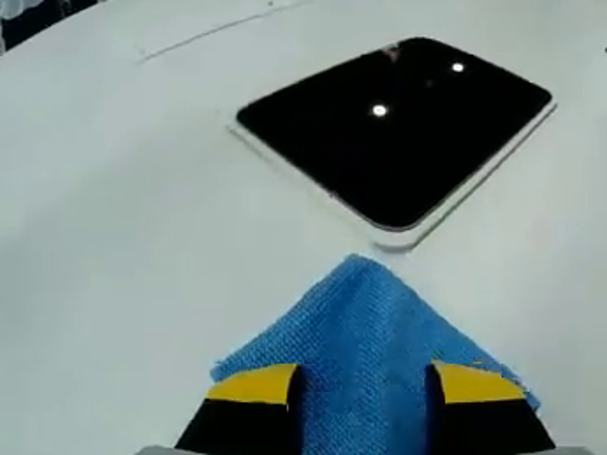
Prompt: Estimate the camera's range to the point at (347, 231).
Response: 194 millimeters.

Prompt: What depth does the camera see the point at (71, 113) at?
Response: 324 millimeters.

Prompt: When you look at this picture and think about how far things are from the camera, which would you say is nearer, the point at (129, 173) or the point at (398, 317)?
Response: The point at (398, 317).

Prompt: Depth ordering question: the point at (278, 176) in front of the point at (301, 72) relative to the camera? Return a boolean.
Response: True

